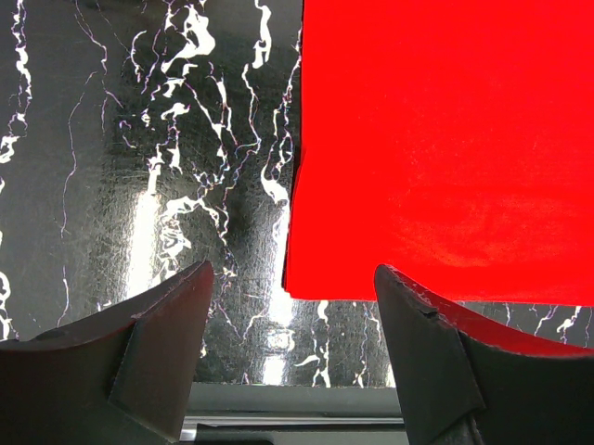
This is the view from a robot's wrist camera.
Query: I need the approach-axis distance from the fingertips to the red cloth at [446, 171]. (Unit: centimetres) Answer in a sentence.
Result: In the pointing direction, the distance still to close between the jaws and the red cloth at [446, 171] is 18.3 centimetres.
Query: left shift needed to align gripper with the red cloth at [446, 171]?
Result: Nope
